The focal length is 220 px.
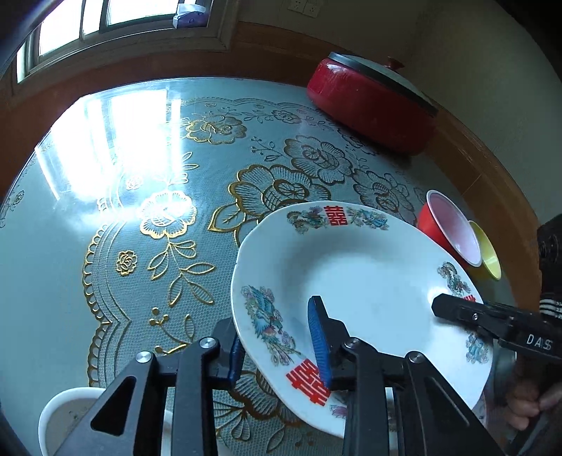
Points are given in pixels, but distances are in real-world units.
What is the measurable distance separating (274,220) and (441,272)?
0.500 ft

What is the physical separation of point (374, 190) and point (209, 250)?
9.26 inches

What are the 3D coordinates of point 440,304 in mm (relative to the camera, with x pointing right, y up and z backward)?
(125, -47, -128)

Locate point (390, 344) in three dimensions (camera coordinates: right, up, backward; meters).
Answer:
(0.077, -0.070, -0.123)

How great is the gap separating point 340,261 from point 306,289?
36 mm

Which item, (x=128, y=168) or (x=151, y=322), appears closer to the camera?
(x=151, y=322)

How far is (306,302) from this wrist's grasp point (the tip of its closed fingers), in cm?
1.9

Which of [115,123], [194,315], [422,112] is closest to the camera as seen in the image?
[194,315]

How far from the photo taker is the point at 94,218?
0.142 metres

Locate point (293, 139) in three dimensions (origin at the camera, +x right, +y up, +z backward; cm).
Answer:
(2.1, 15.3, -29.0)

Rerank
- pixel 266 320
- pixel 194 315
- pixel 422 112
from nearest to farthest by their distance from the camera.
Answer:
pixel 266 320 < pixel 194 315 < pixel 422 112

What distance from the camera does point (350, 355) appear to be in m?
0.070

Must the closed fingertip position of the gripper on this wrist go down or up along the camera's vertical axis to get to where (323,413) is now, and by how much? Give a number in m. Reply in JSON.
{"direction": "down", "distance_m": 0.031}

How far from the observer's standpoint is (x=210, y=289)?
0.144m

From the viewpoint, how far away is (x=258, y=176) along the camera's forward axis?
0.222 meters

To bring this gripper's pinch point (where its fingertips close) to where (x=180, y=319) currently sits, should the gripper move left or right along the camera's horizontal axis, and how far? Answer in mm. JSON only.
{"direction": "left", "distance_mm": 66}

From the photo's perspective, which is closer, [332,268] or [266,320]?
[266,320]

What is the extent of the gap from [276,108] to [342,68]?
16.3cm

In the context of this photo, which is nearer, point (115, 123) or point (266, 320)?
point (266, 320)

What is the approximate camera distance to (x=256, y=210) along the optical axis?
0.196 metres

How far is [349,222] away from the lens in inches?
6.36

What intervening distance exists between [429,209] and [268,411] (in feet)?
0.818

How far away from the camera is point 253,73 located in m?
0.740

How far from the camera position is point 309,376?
3.24 inches

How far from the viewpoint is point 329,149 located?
11.91 inches

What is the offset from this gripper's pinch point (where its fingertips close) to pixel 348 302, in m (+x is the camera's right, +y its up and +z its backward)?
(0.049, -0.007, -0.012)

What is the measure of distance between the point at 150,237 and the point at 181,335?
0.266ft
